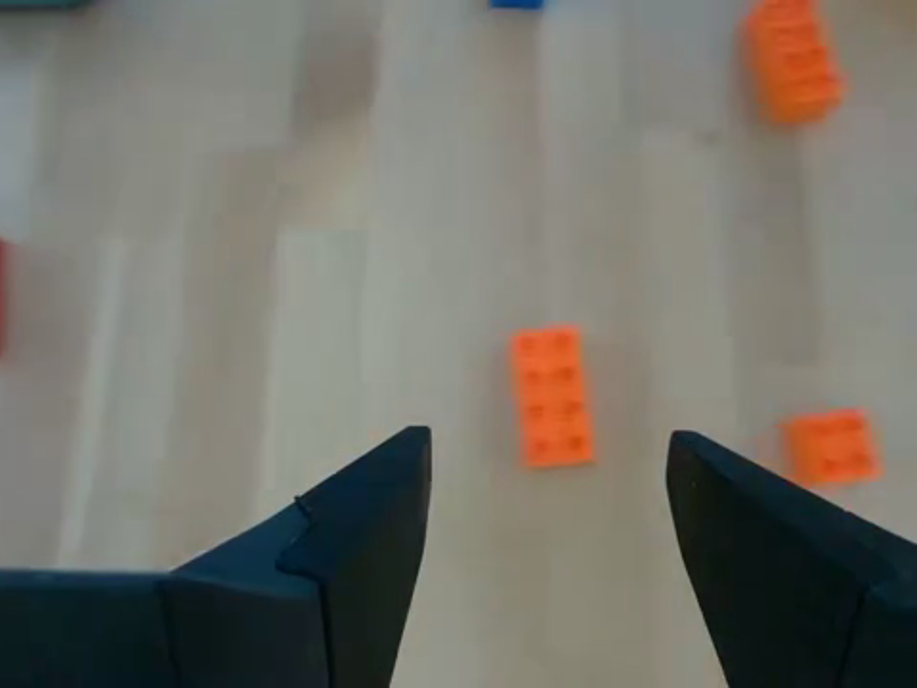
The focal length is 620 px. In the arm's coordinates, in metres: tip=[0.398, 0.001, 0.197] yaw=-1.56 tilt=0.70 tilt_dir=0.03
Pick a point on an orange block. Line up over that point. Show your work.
Orange block: pixel (547, 350)
Spot straight below the gripper: (526, 534)
Offset right in the image ~ 0.011 m
Offset up in the image ~ 0.082 m
Image right, in the arm's axes = (cos(yaw), sin(yaw)) = (cos(-1.56), sin(-1.56)) = (0.011, -1.000)
Image up, in the arm's axes = (-sin(yaw), cos(yaw)) = (1.000, 0.011)
Move = offset right * image right + offset up * image up = 0.011 * (0.011, -1.000) + 0.082 * (1.000, 0.011) = (0.082, -0.010) m
Goal = tip + move = (0.398, 0.001) + (0.082, -0.010) = (0.480, -0.009) m
Distance to move = sqrt(0.082**2 + (-0.010)**2) = 0.083 m
Lined up before the move (within 0.02 m)? 0.083 >= 0.02, so no
